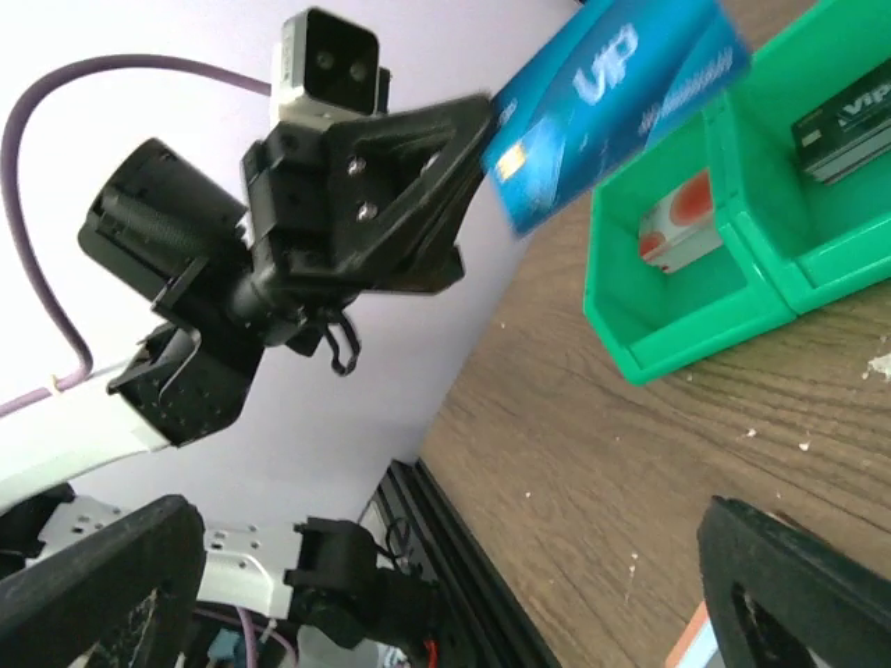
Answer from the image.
Input: From the camera's view, does putting your hand on the left side of the red-and-white block at x=678, y=231 and pushing move the red-and-white block at x=678, y=231 toward the dark card at x=849, y=125?
Output: yes
Input: To get closer to the red-and-white block at x=678, y=231, which way should the gripper slide sideways in the camera's view, right or left?
Output: right
